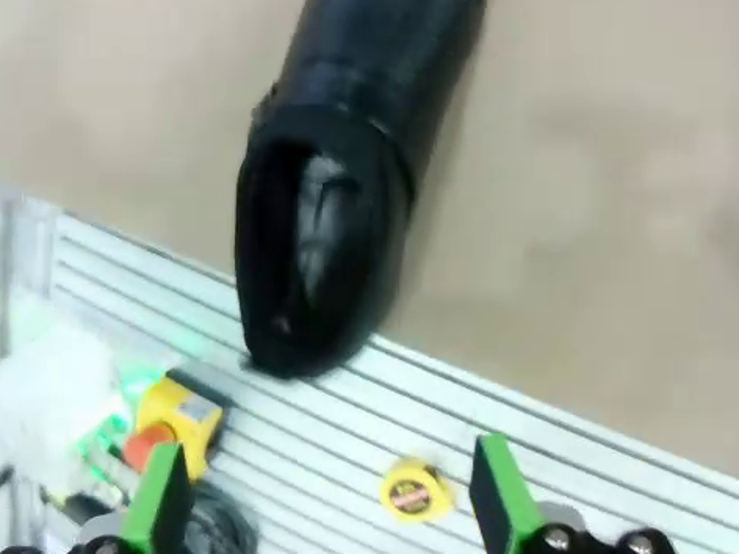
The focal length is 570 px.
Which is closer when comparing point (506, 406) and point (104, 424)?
point (506, 406)

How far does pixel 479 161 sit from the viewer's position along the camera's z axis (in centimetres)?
28.2

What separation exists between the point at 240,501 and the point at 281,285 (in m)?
0.43

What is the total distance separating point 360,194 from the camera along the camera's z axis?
0.21m

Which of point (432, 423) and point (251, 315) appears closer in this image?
point (251, 315)

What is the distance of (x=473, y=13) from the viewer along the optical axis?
9.59 inches

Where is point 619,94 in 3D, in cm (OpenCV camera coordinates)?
(12.3, -8.9, 25.1)

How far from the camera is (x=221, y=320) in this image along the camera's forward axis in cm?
52.4

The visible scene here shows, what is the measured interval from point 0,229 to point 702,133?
6.011ft

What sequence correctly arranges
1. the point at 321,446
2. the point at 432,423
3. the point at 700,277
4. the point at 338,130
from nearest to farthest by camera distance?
the point at 338,130
the point at 700,277
the point at 432,423
the point at 321,446

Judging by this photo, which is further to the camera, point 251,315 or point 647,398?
point 647,398

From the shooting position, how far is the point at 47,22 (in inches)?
13.29

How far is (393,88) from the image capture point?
0.702 feet

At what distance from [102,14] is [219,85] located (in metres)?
0.11

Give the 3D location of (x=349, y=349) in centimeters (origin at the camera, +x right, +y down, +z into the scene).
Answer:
(-0.8, 3.1, 23.9)

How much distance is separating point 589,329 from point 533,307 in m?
0.03

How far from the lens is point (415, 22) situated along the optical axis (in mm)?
219

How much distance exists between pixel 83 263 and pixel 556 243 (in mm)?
493

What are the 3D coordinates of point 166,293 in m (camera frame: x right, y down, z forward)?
(-0.200, 0.016, 0.537)

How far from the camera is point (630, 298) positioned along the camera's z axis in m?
0.28

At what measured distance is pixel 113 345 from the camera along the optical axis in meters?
0.57

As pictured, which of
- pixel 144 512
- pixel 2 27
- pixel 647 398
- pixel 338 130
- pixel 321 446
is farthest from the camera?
pixel 321 446

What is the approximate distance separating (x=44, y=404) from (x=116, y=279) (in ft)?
0.50
